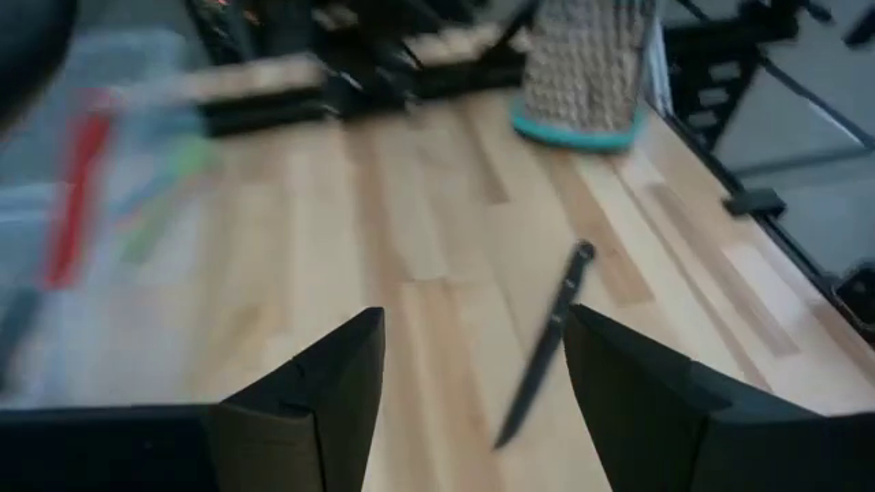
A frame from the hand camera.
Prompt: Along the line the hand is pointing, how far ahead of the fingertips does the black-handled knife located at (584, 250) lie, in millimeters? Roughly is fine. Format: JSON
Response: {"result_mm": 315}

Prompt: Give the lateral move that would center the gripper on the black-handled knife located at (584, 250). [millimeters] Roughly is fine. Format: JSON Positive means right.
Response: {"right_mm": 131}

